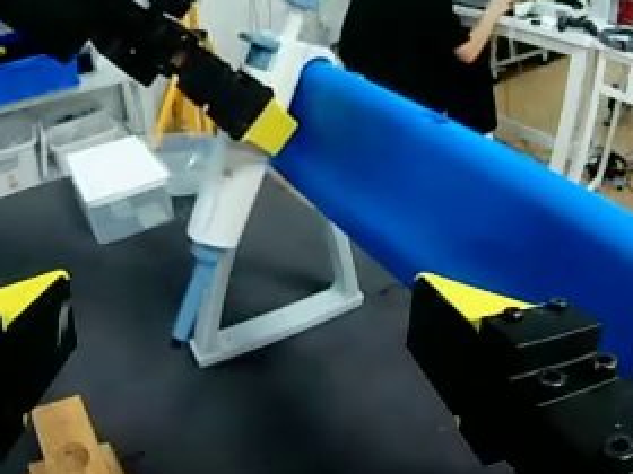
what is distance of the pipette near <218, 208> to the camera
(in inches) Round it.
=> roughly 10 in
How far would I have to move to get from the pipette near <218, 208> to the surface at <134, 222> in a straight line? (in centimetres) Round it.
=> roughly 32 cm
